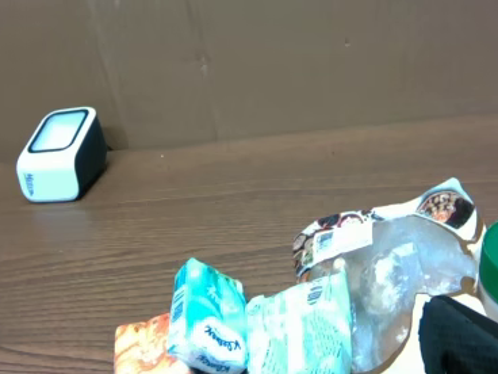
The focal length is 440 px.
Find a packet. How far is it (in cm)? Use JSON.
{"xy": [207, 312], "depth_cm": 29.4}
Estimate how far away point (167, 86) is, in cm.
64.8
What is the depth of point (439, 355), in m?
0.087
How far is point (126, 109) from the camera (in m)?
0.679
